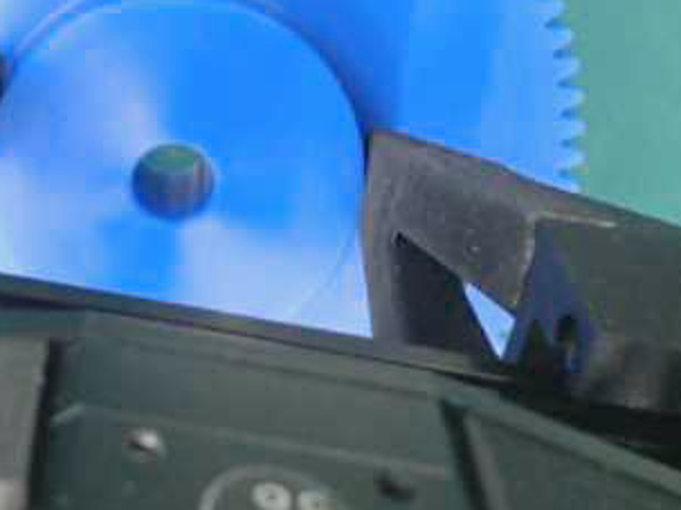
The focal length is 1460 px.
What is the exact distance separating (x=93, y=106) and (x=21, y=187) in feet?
0.045

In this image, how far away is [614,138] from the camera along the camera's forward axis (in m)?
0.297

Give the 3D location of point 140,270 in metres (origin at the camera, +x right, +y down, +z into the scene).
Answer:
(-0.025, 0.002, 0.183)

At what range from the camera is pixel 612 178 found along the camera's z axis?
30.1 centimetres

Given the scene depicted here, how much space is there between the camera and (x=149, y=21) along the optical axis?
0.573 feet

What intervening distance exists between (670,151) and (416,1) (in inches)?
5.27

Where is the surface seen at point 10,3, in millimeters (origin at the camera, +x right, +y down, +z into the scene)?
(-40, -31, 176)

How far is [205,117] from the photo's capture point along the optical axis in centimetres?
17.9

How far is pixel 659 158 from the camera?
0.302 meters

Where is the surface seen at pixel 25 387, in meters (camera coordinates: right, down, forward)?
(-0.021, 0.009, 0.095)

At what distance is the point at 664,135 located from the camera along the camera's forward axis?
0.300 meters

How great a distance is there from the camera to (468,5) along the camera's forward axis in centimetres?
18.2

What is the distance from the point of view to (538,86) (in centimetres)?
18.6

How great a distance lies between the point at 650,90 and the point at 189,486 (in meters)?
0.225

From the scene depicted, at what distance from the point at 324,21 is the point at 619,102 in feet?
0.418

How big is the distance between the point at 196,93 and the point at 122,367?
85mm

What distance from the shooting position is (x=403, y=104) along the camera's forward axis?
18.5cm
